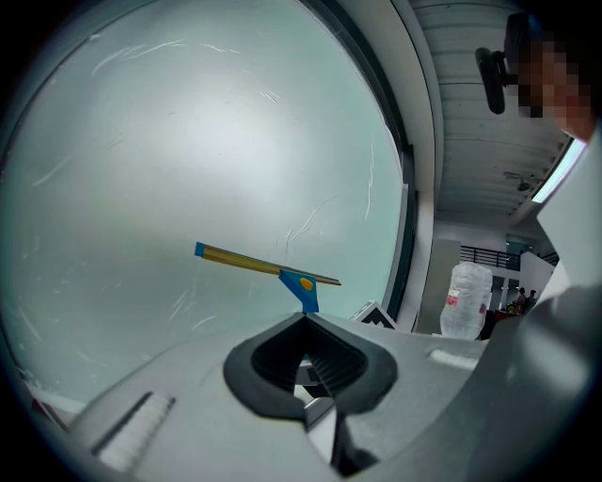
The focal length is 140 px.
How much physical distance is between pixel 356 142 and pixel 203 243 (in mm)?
500

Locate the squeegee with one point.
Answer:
(282, 271)

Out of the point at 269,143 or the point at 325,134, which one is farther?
the point at 325,134

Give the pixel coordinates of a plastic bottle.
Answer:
(467, 299)

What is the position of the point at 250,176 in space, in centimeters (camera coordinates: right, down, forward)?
(-7.1, -9.1, 18.0)

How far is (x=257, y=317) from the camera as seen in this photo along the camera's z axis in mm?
217

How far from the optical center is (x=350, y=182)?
1.232 ft

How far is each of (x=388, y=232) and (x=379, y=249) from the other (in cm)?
21.5

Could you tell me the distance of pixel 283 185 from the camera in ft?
0.727

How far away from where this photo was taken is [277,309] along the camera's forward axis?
245mm

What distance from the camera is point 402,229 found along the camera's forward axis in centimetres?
106.6

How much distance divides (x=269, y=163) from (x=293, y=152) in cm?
5.6

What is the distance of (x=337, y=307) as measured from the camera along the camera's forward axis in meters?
0.417

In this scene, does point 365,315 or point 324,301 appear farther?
point 324,301

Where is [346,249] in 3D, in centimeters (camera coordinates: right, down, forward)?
(13.0, 1.9, 40.4)

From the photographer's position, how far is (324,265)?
1.086ft

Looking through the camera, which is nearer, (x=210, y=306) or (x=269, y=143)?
(x=210, y=306)

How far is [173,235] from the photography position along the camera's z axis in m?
0.125

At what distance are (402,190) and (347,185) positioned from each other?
1.141 m
